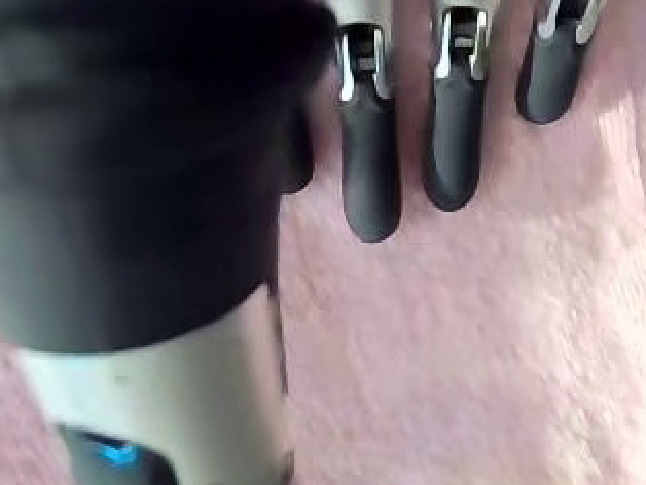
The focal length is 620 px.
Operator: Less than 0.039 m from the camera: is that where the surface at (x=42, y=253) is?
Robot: nope
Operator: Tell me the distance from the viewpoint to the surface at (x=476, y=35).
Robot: 0.13 m
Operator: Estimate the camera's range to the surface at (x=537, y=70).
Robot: 0.13 m
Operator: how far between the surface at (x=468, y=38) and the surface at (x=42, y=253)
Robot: 0.11 m
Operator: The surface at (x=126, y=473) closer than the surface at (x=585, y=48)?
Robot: yep
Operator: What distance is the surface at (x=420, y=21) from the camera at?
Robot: 0.13 m
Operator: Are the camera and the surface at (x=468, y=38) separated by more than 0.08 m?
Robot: yep
